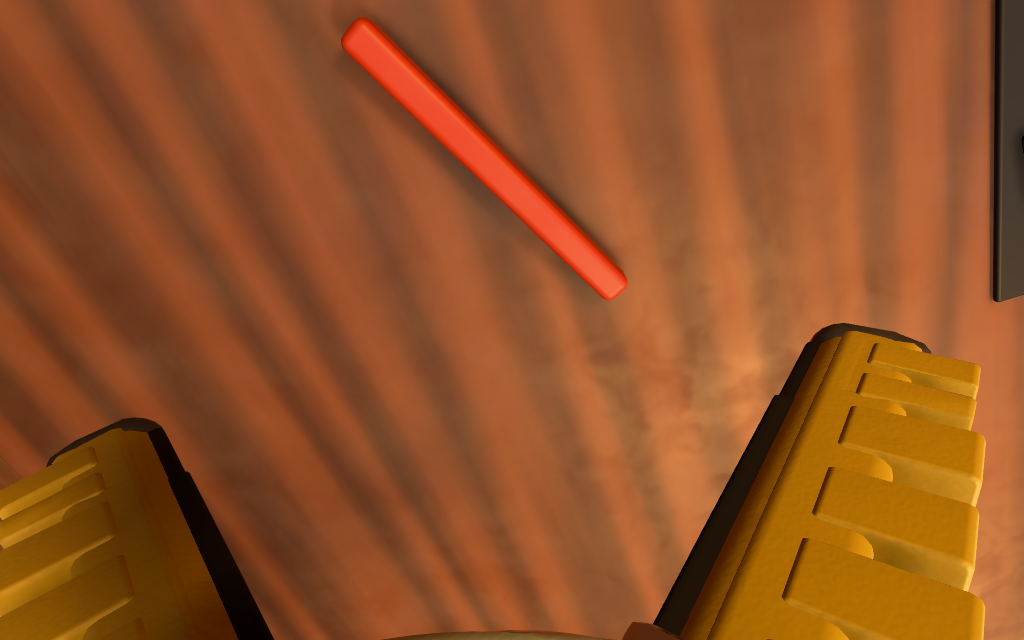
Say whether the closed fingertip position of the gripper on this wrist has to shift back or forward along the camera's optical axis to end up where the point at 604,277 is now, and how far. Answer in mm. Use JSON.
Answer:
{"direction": "forward", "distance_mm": 148}

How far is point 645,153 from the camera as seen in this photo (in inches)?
10.00

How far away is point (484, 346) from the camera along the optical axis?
0.968 feet

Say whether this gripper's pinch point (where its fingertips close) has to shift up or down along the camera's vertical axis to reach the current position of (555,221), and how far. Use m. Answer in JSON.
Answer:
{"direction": "up", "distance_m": 0.063}

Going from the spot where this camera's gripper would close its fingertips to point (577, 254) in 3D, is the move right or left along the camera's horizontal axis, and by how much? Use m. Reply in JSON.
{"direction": "right", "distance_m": 0.032}

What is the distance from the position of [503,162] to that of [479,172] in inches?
0.40

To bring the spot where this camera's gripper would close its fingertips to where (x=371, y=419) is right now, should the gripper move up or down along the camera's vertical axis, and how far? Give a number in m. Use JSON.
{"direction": "down", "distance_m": 0.028}

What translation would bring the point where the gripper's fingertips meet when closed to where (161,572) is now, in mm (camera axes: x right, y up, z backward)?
(-39, -8, 41)

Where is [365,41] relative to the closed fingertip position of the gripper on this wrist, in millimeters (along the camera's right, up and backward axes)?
(-48, 121, -102)

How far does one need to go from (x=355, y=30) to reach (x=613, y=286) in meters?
0.141

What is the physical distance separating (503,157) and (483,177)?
0.43 inches

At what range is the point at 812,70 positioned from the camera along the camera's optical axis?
0.241 m

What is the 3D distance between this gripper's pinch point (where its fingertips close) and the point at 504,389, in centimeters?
19.1

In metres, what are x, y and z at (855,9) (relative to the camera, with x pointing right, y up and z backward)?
(0.129, 0.117, -0.231)

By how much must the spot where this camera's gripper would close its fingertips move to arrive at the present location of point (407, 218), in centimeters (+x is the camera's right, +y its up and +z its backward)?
(-4.1, 6.6, -14.8)

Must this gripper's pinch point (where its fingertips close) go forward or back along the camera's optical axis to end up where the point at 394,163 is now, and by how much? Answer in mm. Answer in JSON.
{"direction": "forward", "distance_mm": 137}

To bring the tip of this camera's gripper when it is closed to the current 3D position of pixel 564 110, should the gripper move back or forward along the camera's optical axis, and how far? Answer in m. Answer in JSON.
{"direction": "forward", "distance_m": 0.129}

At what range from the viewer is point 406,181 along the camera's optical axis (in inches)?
10.09

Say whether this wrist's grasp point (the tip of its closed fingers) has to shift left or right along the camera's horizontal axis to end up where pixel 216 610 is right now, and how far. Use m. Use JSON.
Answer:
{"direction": "left", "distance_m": 0.030}

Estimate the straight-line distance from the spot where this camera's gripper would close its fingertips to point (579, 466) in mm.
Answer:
227
